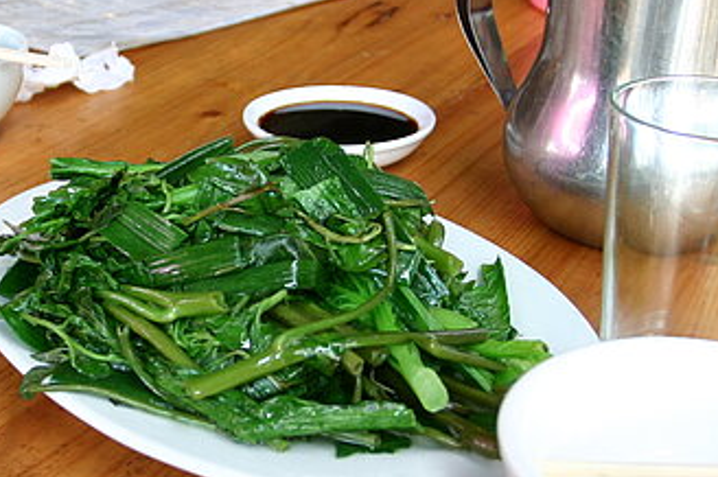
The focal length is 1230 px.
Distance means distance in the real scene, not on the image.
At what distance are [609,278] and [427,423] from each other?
0.17 m

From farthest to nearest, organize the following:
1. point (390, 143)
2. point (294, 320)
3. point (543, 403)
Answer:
point (390, 143) → point (294, 320) → point (543, 403)

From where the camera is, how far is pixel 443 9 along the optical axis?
54.6 inches

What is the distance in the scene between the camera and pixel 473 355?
0.62m

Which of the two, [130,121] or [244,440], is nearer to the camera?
[244,440]

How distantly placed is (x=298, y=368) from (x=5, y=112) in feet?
1.59

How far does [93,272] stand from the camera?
66 centimetres

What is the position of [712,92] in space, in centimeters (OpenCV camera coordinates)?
(20, -8, 74)

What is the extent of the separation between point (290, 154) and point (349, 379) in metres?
0.15

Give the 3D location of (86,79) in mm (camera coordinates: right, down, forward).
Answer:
(-249, -145, 1109)

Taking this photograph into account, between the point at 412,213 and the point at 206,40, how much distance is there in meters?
0.60

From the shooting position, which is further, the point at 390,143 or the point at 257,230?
the point at 390,143

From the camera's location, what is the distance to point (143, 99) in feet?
3.62

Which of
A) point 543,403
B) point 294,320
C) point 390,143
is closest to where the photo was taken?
point 543,403

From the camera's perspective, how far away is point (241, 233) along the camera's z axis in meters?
0.67

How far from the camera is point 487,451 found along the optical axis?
1.94 feet

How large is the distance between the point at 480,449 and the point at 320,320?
10 centimetres

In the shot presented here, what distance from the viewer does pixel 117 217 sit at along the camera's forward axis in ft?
2.22

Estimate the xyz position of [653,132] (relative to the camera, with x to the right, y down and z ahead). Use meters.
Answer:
(0.15, -0.06, 0.67)

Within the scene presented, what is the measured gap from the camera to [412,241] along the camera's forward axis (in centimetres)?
69

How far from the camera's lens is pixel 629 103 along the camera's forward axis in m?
0.72

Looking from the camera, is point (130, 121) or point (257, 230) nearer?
point (257, 230)

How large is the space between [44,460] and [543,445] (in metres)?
0.26
